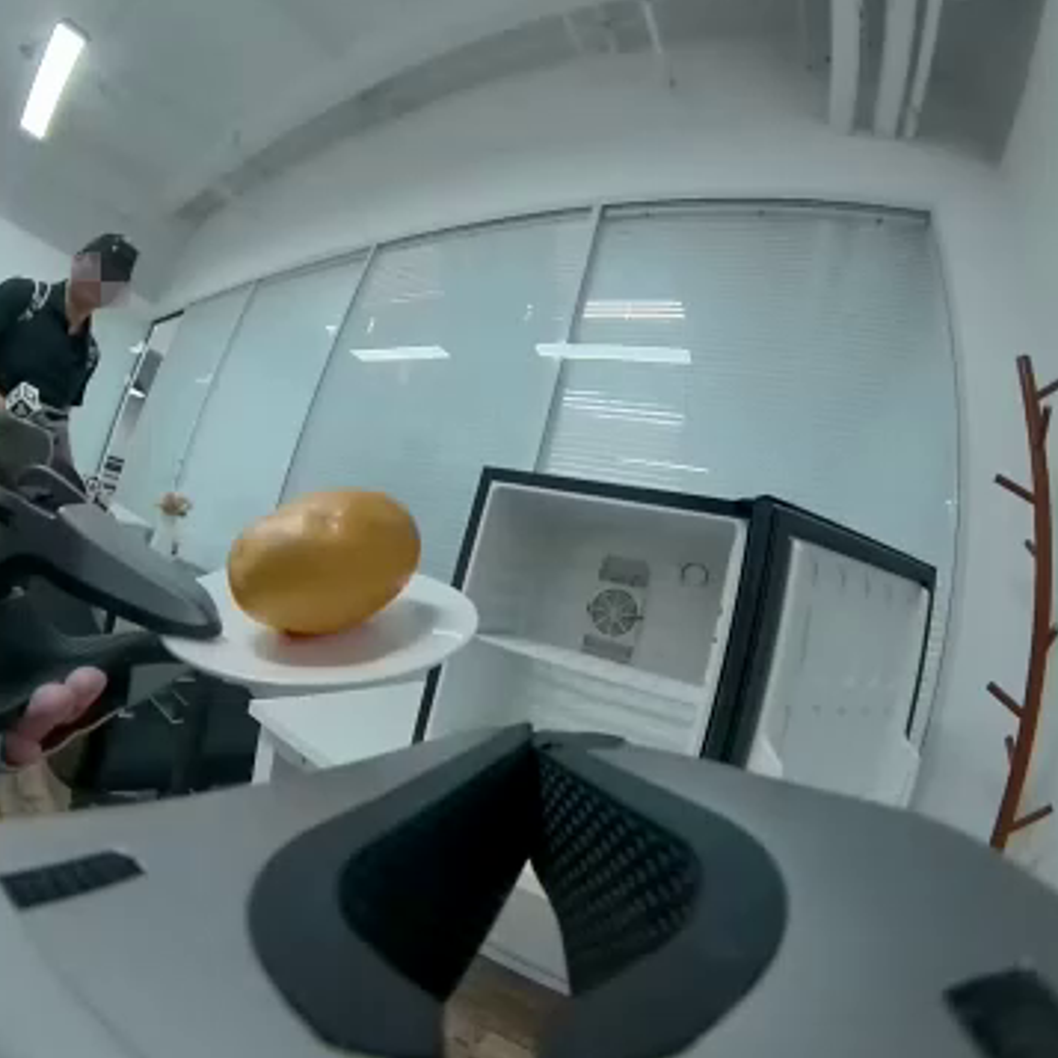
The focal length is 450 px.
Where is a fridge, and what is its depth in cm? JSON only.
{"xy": [748, 635], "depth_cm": 45.4}
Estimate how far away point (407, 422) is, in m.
1.477
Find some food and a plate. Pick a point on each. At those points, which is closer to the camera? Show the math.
Food: pixel (333, 555), depth ≈ 17.0 cm
Plate: pixel (425, 623), depth ≈ 20.2 cm
Depths: 17.0 < 20.2
Closer to the camera: food
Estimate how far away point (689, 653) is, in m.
0.690
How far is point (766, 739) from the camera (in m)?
0.427
